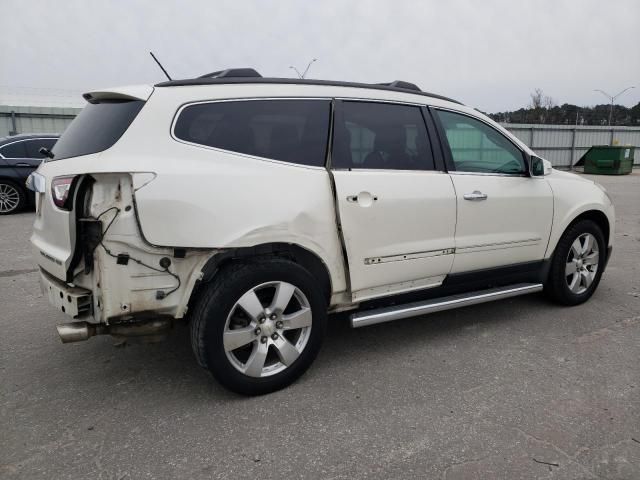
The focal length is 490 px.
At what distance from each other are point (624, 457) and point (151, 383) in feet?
8.66

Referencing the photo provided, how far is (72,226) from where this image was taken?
2561 millimetres

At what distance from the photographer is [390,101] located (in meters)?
3.43

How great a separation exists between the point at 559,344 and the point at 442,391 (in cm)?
124

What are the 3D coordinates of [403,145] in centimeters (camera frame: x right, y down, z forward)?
(59, -67, 343)

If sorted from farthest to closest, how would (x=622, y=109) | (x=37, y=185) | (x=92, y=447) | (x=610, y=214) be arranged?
(x=622, y=109), (x=610, y=214), (x=37, y=185), (x=92, y=447)

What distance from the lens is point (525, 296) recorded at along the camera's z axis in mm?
4754

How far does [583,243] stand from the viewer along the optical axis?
4395mm

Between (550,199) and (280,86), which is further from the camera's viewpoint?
(550,199)

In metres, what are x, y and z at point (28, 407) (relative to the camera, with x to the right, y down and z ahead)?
(-1.68, 0.96, 2.80)

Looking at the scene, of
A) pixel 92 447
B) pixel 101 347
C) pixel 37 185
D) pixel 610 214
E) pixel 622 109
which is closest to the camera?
pixel 92 447

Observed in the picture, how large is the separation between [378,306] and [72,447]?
1.99 metres

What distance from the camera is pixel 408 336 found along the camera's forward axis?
3812mm

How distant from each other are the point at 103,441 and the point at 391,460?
4.78 ft

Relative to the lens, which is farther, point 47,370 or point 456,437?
point 47,370

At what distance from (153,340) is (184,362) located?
66 centimetres

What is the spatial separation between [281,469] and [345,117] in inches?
83.7

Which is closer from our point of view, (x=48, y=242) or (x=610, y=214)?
(x=48, y=242)

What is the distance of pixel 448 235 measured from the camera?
3494mm

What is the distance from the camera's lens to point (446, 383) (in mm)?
3062

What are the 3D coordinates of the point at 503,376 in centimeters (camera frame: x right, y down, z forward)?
(119, 88, 315)

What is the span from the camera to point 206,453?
94.3 inches

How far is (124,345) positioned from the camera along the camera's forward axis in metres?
3.58
